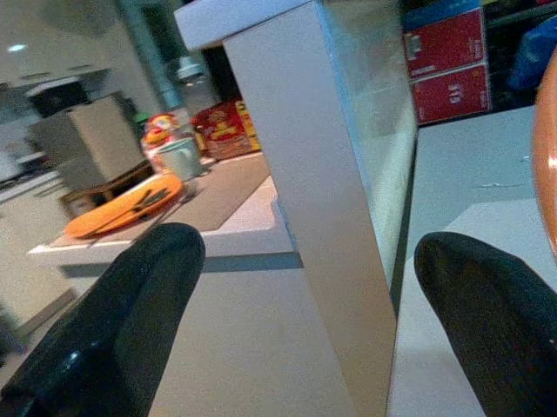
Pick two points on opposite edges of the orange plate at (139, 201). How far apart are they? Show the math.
Real size ≈ 22.9 cm
Edge pixels: (73, 237), (180, 179)
Size in the image = √((180 − 73)² + (237 − 179)²) = 122 px
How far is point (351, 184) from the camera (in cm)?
33.5
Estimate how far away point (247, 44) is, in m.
0.309
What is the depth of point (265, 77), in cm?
31.9
